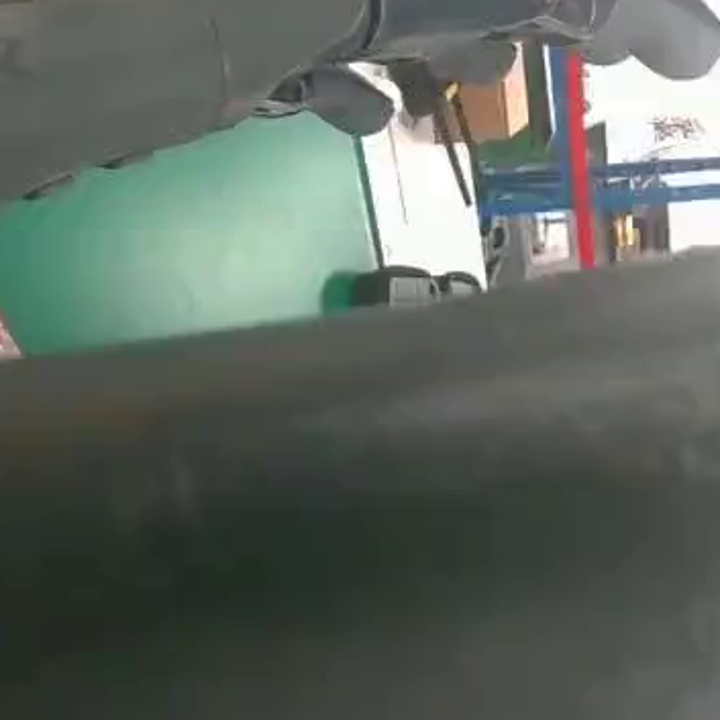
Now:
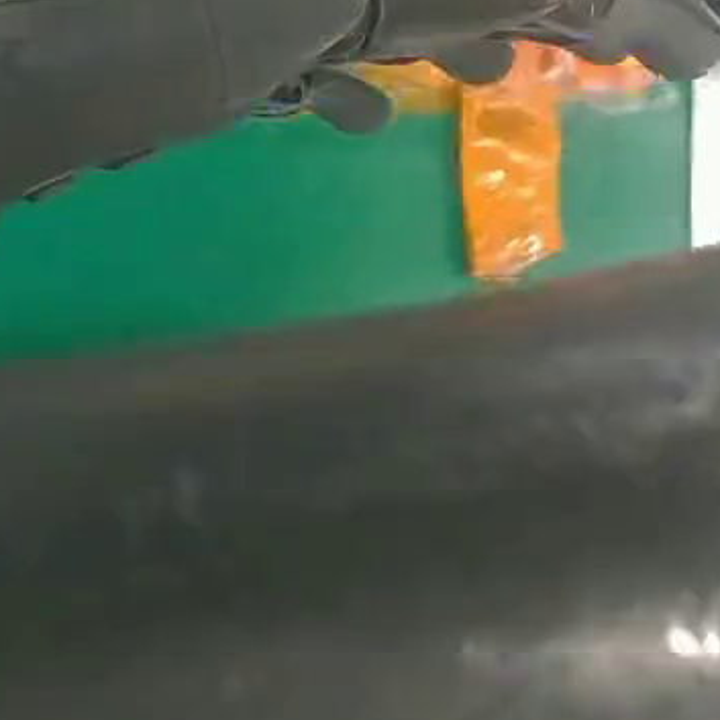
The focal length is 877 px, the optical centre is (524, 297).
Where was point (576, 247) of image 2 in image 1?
hidden
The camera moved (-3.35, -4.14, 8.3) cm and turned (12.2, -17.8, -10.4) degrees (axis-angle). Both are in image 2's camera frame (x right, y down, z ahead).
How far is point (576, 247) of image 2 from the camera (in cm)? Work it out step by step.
In image 1: hidden, so can't triangulate
Depth by eye ≈ 67.6 cm
